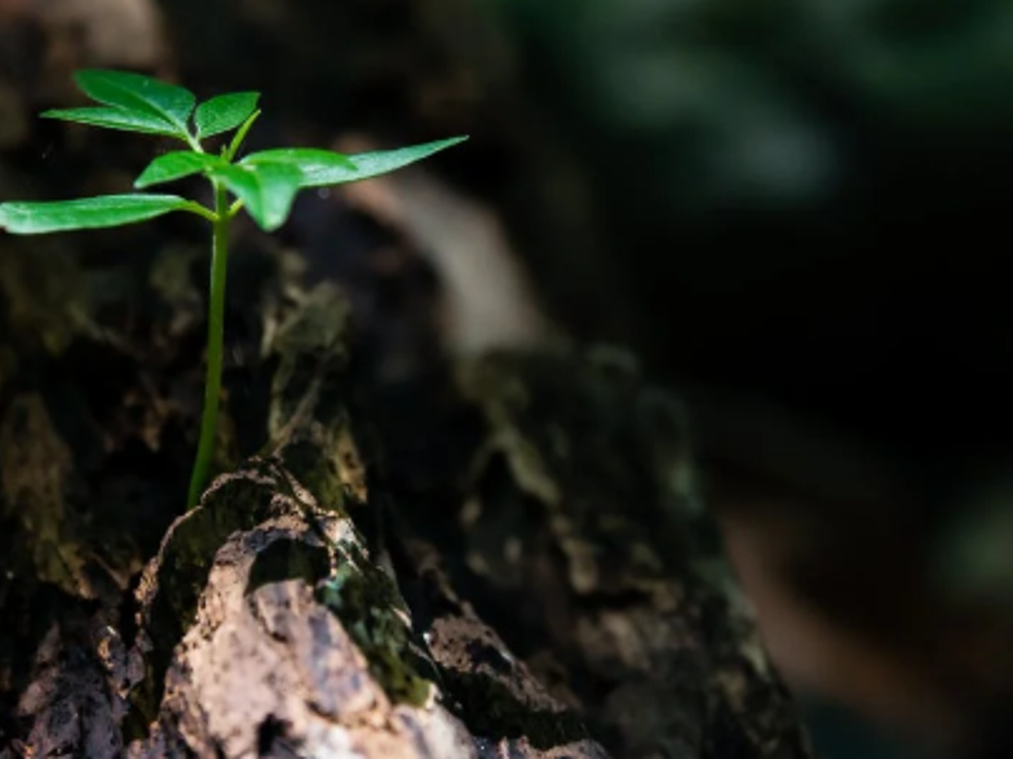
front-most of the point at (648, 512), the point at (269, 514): The point at (269, 514)
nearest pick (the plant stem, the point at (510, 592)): The plant stem
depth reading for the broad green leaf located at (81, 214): 217 millimeters
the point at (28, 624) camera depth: 255 millimeters
